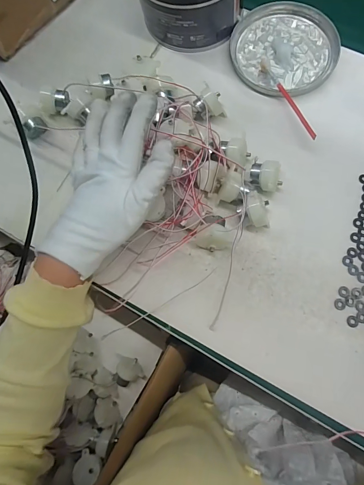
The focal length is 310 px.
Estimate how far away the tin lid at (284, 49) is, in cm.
38.0
